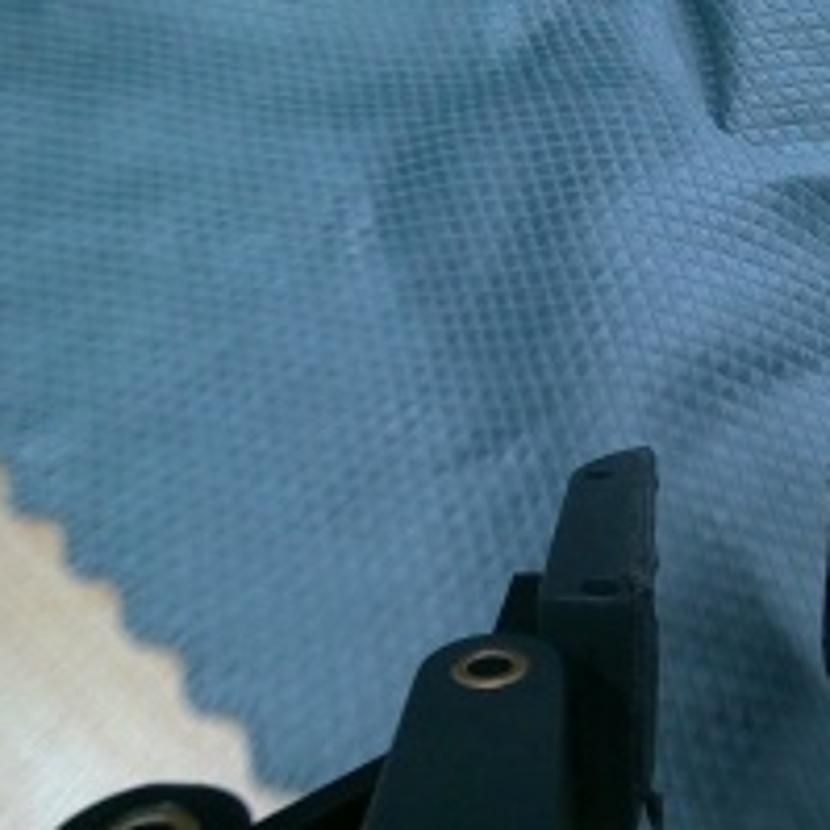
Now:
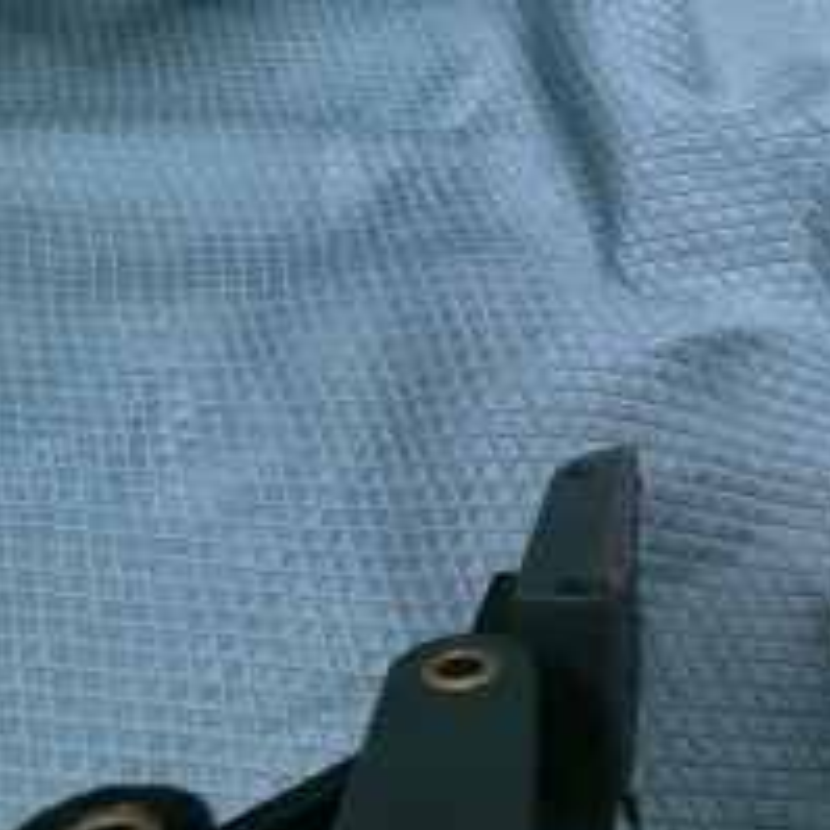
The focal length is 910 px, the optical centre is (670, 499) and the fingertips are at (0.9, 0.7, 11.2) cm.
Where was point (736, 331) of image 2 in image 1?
out of view
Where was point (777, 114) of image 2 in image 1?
out of view
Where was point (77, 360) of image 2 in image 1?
[276, 173]
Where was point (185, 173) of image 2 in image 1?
[367, 17]
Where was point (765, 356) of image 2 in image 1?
out of view
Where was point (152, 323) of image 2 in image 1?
[339, 146]
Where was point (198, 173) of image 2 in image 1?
[378, 18]
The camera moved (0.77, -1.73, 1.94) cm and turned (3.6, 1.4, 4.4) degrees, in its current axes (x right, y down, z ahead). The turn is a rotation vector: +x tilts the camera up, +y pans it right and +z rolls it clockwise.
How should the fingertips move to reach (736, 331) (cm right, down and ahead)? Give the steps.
Same point in image 1: out of view, so can't triangulate
Estimated depth: about 12.8 cm
Right of the camera = (x - centre x) * depth / focal length = (736 - 670) * 12.8 / 910 = 0.9 cm
Down from the camera = (y - centre y) * depth / focal length = (331 - 499) * 12.8 / 910 = -2.4 cm
Offset = (right, down, depth) - fingertips = (0.9, -2.4, 12.8) - (0.9, 0.7, 11.2) = (0.0, -3.1, 1.6) cm
Between the fingers? no
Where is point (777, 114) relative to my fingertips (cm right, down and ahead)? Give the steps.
Same point in image 1: out of view, so can't triangulate
Estimated depth: about 14.8 cm
Right of the camera = (x - centre x) * depth / focal length = (777 - 670) * 14.8 / 910 = 1.7 cm
Down from the camera = (y - centre y) * depth / focal length = (114 - 499) * 14.8 / 910 = -6.3 cm
Offset = (right, down, depth) - fingertips = (1.7, -6.3, 14.8) - (0.9, 0.7, 11.2) = (0.8, -7.0, 3.6) cm
Between the fingers? no
